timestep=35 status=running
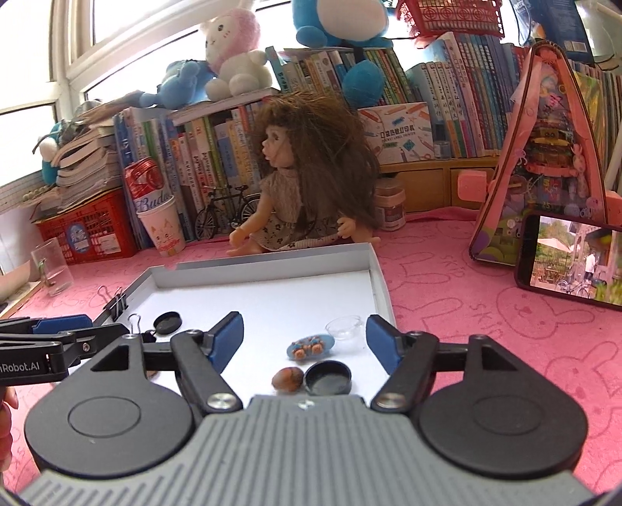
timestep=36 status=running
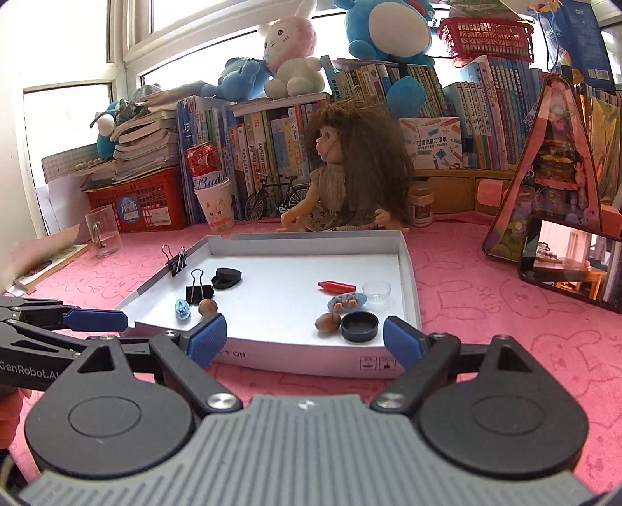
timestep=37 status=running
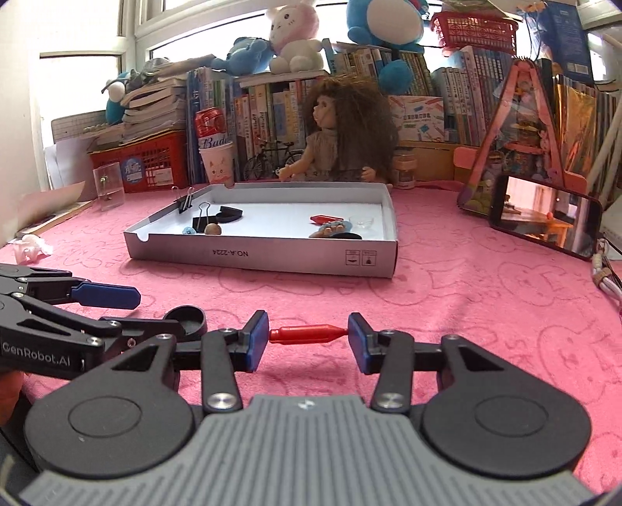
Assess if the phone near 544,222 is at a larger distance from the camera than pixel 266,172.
No
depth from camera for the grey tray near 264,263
265 mm
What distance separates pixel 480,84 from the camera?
469 mm
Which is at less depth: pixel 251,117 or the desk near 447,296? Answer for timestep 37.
The desk near 447,296
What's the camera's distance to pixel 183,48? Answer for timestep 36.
686 mm
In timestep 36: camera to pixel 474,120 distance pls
434 mm
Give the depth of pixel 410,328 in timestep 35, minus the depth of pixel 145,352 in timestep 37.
157 mm
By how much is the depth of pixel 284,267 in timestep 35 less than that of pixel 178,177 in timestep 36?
279 mm
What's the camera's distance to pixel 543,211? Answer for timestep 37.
283 mm
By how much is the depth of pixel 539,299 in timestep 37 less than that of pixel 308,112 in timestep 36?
343 mm
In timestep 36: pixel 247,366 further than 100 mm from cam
Yes
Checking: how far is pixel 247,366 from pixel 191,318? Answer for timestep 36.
107 mm
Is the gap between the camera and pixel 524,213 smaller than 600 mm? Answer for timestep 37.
Yes
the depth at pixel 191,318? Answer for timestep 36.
293 mm
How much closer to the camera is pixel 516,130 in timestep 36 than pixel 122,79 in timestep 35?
192 mm
